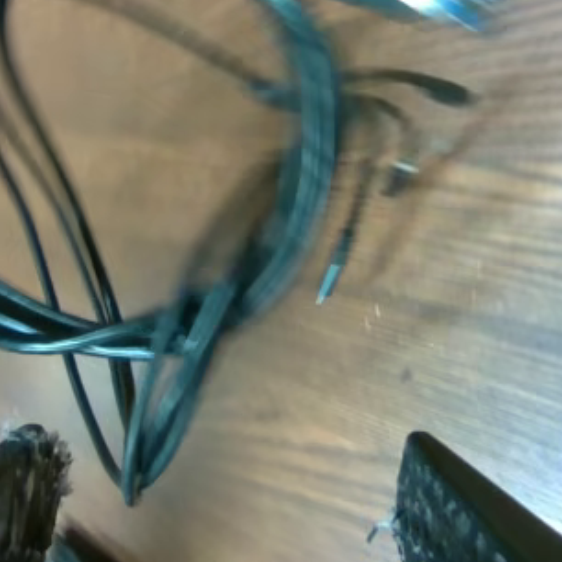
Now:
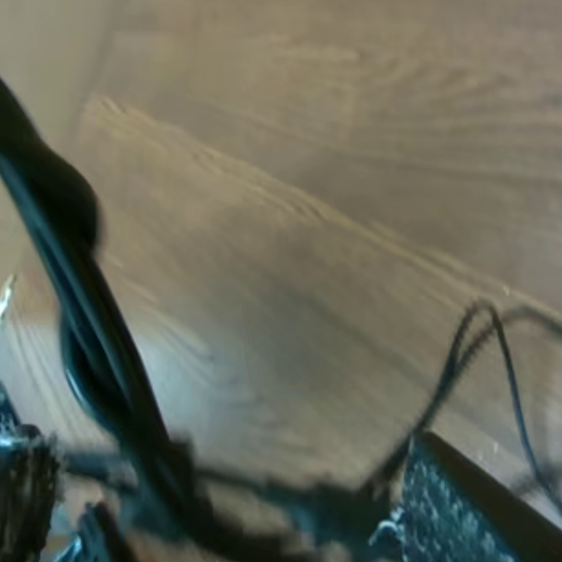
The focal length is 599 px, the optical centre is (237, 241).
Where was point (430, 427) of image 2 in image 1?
[315, 317]
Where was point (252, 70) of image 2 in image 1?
[24, 34]
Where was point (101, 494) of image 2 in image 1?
[69, 523]
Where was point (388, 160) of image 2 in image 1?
[179, 70]
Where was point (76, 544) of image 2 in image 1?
out of view
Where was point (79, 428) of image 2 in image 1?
hidden
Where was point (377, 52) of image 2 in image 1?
out of view
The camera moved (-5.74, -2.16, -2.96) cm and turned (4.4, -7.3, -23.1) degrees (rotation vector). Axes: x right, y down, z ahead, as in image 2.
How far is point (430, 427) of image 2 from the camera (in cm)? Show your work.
Match in image 1: (315, 317)
Lens distortion: small
Corrected for the turn = (315, 317) rotated by (-4.4, 7.3, 23.1) degrees = (347, 406)
Disparity in x = 347 - 430 = -83 px
Pixels from centre = 347 - 237 = 110 px
Depth = (focal length * move right - pixels from centre * move ahead) / disparity = (599 * (-5.74) - 110 * (-2.96)) / (-83) = (-3438.26 - (-325.6)) / (-83) = -3112.66 / (-83) = 37.5 cm
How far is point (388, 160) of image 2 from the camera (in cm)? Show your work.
Match in image 1: (179, 70)
Lens distortion: small
Corrected for the turn = (179, 70) rotated by (-4.4, 7.3, 23.1) degrees = (315, 123)
Disparity in x = 315 - 388 = -73 px
Pixels from centre = 315 - 237 = 78 px
Depth = (focal length * move right - pixels from centre * move ahead) / disparity = (599 * (-5.74) - 78 * (-2.96)) / (-73) = (-3438.26 - (-230.88)) / (-73) = -3207.38 / (-73) = 43.9 cm
